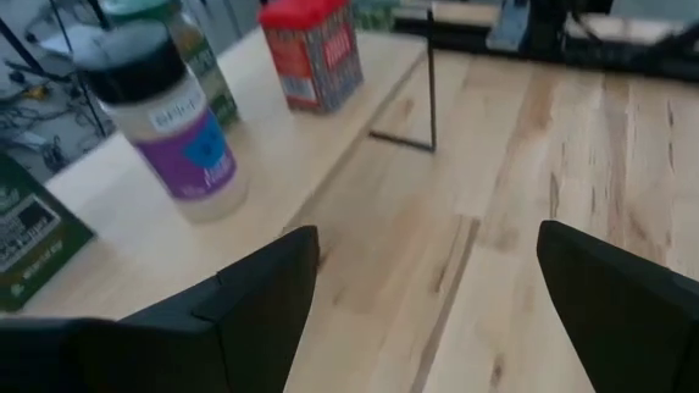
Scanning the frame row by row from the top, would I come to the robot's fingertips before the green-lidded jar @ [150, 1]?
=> no
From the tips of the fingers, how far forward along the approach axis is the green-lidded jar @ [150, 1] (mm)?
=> approximately 165 mm
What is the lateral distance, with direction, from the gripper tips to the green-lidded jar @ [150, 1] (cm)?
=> left: 16.0 cm
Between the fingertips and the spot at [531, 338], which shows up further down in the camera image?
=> the spot at [531, 338]
